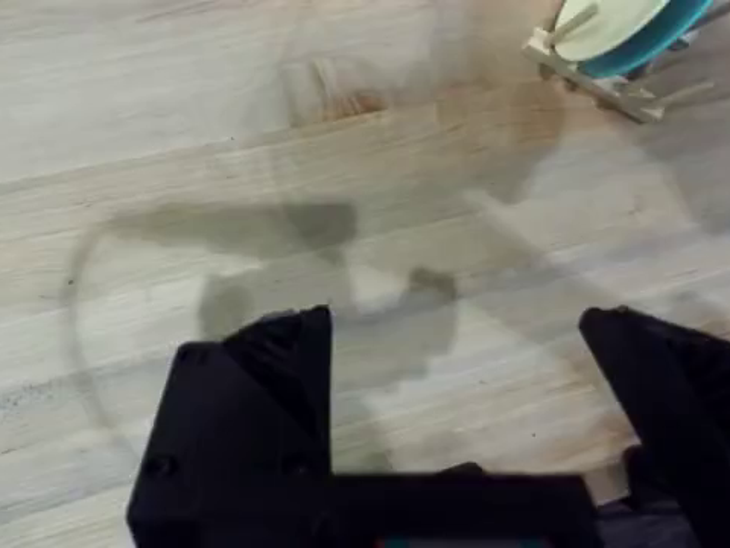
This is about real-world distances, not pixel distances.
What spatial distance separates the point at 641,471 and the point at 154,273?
432mm

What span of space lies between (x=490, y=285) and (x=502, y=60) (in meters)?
0.18

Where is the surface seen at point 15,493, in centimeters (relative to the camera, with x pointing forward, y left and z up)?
(37.8, 24.8, -15.6)

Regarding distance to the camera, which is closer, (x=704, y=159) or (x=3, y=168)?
(x=3, y=168)

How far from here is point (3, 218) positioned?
0.37 m

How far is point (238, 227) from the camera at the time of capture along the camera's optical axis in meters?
0.41

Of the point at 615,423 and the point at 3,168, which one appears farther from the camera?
the point at 615,423

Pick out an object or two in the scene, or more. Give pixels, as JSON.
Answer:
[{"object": "rack", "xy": [610, 84]}]

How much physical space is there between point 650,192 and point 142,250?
0.41 meters

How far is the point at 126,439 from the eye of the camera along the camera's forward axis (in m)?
0.39

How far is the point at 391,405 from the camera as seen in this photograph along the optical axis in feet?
1.44

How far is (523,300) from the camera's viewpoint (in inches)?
18.13

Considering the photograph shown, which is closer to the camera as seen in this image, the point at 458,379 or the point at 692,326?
the point at 458,379

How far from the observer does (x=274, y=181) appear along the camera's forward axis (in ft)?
1.34

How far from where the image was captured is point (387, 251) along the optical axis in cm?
43.2

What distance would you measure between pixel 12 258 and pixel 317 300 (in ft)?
0.71

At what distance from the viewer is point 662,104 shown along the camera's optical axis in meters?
0.47

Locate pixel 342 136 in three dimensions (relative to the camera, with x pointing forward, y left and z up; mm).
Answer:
(420, 17, 104)
